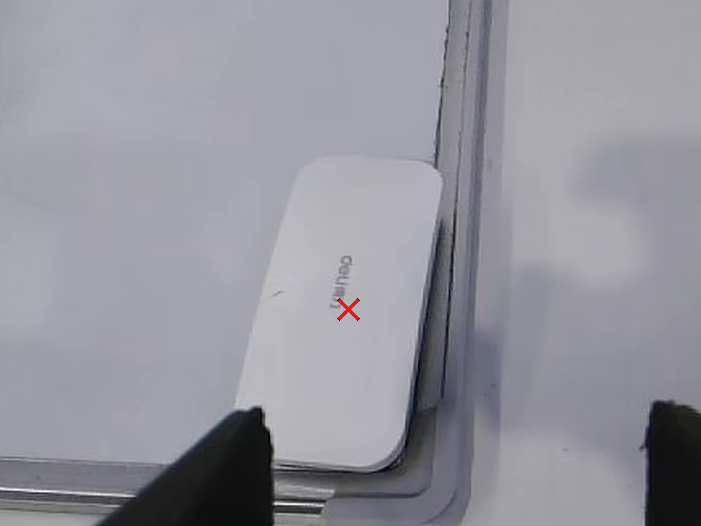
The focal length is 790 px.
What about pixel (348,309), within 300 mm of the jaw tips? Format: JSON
{"value": true}
